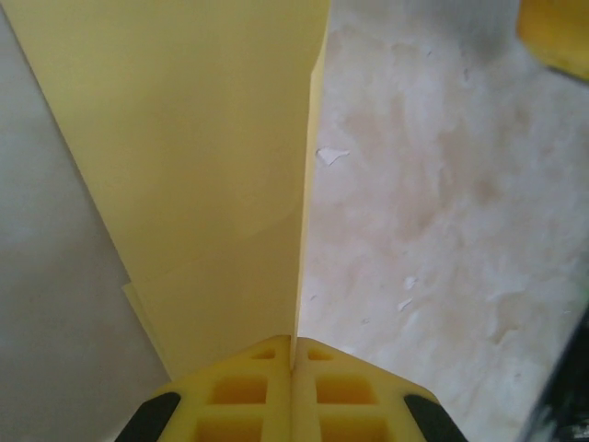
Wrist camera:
- Guess how far the point at (88, 213) is from the lens. [centimetres]
- Approx. 9.5cm
- Note to self: check how much farther the point at (458, 343) is from the camera than the point at (336, 26). [centimetres]
- Approx. 4.6cm
- From the camera's point of view, which is nearer: the point at (247, 162) or the point at (32, 93)?
- The point at (32, 93)
